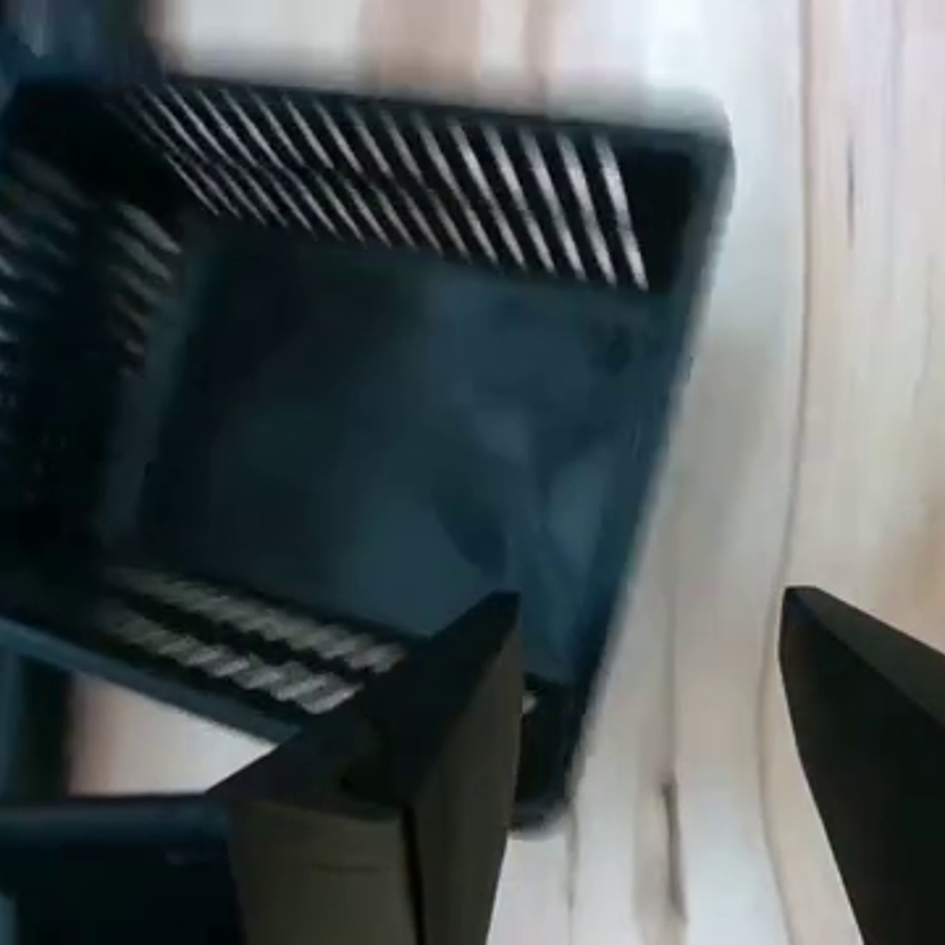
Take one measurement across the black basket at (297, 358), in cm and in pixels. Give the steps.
Actual span ≈ 11.4 cm
Edge pixels: (197, 709), (364, 99)
Span in the image = √((364 − 197)² + (709 − 99)²) = 632 px
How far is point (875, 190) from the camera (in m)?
0.177
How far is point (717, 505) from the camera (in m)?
0.177
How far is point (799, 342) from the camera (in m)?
0.177
